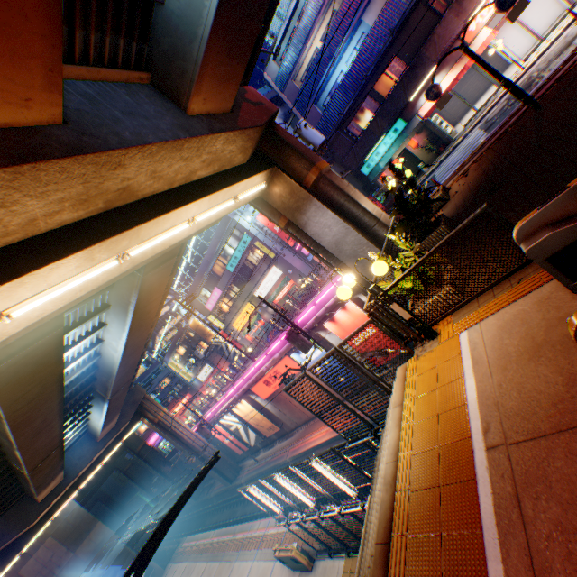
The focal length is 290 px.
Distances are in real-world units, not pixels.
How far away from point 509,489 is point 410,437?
158 cm

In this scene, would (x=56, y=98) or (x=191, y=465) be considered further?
(x=191, y=465)

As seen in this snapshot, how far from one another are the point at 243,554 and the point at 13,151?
2523cm

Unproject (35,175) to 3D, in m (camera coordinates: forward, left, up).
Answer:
(4.32, 3.79, 1.70)

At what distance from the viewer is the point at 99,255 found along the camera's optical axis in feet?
19.3

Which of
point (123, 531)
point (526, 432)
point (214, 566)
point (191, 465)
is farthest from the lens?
point (191, 465)

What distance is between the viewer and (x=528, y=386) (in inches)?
128

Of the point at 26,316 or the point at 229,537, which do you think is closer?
the point at 26,316

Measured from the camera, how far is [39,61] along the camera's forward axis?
4176 mm

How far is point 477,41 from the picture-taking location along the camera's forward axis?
17125 millimetres

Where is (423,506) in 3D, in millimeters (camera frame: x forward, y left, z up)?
(3354, -1567, -2531)

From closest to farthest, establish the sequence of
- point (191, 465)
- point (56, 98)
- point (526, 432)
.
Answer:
point (526, 432), point (56, 98), point (191, 465)

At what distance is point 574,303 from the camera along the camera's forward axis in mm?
3455

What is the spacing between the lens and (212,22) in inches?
249

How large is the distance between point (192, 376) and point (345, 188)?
175 ft

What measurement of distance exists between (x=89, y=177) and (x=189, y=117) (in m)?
3.55

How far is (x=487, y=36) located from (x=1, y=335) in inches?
990

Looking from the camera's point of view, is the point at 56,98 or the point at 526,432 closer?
the point at 526,432

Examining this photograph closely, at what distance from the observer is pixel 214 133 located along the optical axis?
767 centimetres

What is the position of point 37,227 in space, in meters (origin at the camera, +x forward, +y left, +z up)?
(4.96, 4.32, 1.05)

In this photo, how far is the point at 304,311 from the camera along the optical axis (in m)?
19.4

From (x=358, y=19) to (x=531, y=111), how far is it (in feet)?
53.1

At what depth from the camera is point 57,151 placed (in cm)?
454
